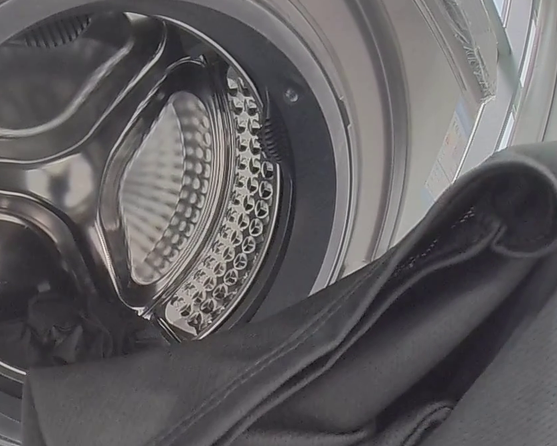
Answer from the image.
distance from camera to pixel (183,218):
548 mm.
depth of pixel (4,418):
143 mm.
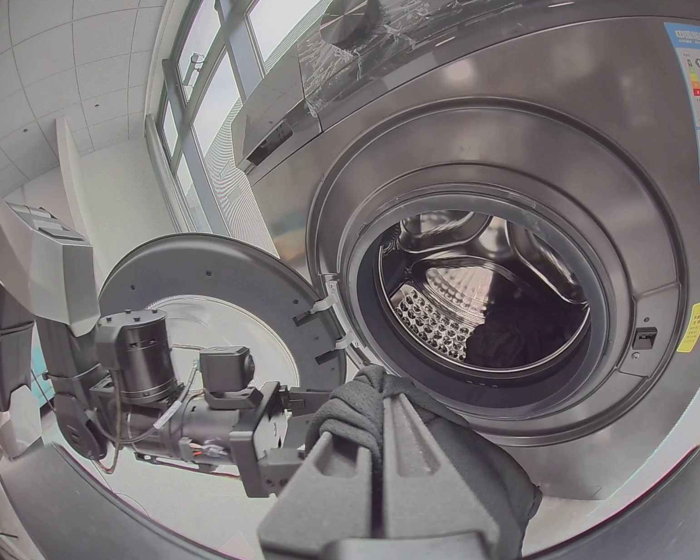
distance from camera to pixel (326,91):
184 mm.
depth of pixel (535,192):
136 mm.
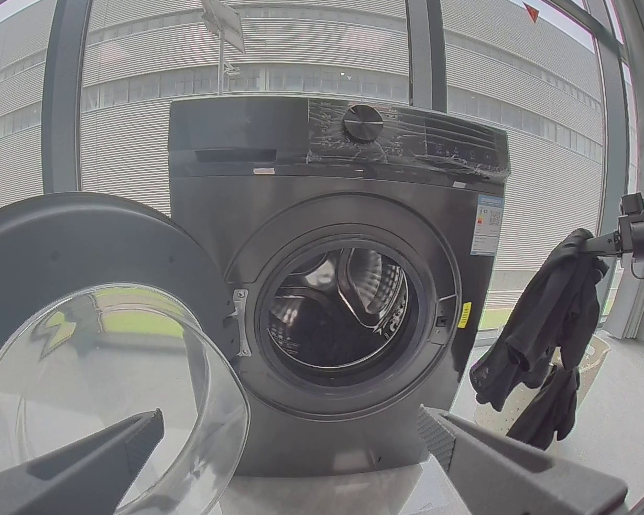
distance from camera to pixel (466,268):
487 mm.
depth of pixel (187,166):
372 mm.
